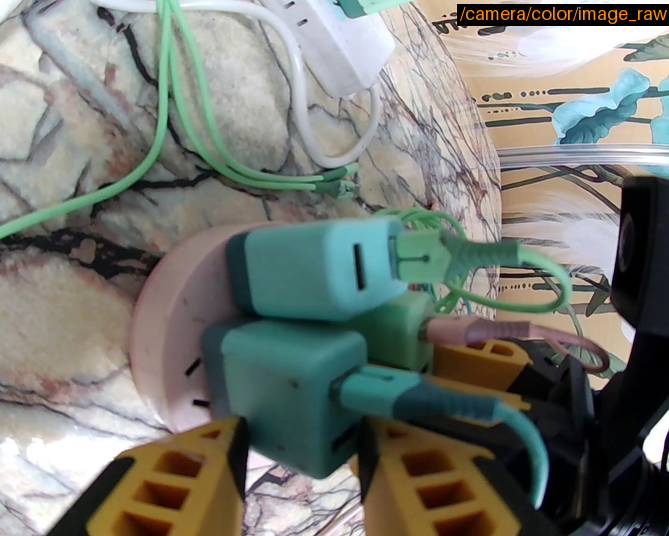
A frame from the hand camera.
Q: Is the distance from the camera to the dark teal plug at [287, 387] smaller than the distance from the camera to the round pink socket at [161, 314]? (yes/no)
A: yes
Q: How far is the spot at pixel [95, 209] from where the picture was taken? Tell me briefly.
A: 10.4 centimeters, roughly.
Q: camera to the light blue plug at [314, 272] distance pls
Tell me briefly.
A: That's 8.6 centimeters.
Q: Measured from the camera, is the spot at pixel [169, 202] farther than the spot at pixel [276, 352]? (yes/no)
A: yes
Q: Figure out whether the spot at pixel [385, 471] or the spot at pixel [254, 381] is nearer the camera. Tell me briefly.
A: The spot at pixel [385, 471] is the nearer one.
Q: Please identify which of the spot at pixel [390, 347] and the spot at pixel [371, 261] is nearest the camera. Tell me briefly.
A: The spot at pixel [371, 261] is closest.
